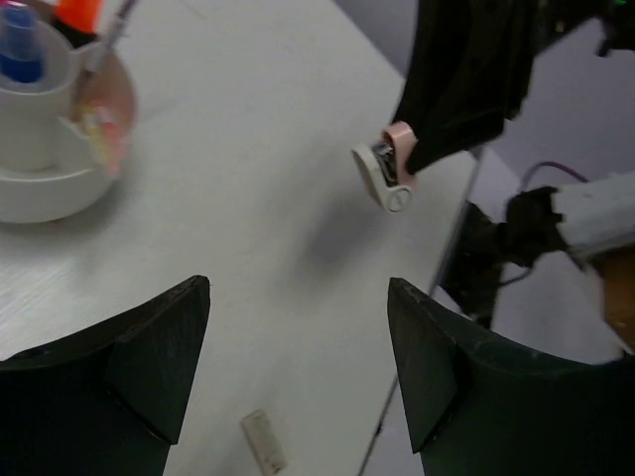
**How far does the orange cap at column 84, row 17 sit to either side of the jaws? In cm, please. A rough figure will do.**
I'd say 16 centimetres left.

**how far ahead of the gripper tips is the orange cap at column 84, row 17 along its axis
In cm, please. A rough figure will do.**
22 centimetres forward.

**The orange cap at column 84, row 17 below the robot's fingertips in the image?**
No.

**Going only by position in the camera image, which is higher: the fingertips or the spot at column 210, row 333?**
In the camera image, the fingertips appear higher than the spot at column 210, row 333.

